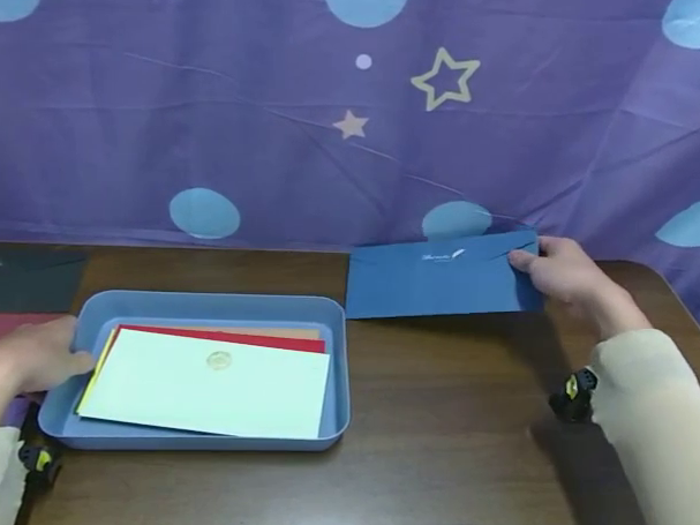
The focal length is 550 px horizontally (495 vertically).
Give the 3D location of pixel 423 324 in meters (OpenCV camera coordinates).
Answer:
(0.085, 0.081, 0.643)

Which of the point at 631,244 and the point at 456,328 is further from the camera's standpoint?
the point at 631,244

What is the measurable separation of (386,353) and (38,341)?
0.343 meters

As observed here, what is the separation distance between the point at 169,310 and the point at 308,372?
164mm

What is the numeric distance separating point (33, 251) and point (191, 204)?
0.212 metres

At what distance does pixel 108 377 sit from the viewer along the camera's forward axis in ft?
1.708

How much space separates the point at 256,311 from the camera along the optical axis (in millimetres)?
593

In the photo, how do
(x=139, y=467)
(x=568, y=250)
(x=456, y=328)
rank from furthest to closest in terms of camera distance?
(x=456, y=328)
(x=568, y=250)
(x=139, y=467)

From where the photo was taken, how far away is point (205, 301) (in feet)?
1.913

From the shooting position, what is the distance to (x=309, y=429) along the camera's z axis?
505mm

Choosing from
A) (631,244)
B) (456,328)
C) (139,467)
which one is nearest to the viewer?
(139,467)

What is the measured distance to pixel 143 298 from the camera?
22.60 inches

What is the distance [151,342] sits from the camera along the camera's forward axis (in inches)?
21.85

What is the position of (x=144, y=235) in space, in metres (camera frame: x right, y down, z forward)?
(-0.259, -0.037, 0.689)

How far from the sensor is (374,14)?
490mm

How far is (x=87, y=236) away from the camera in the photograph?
680 millimetres

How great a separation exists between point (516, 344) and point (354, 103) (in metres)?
0.348

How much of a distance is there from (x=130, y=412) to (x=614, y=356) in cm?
42.2

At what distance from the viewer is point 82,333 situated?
0.533m

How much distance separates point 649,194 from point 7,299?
0.760 m

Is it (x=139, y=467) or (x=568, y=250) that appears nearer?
(x=139, y=467)

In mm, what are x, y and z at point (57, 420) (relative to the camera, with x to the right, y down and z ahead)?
(-261, 157, 478)
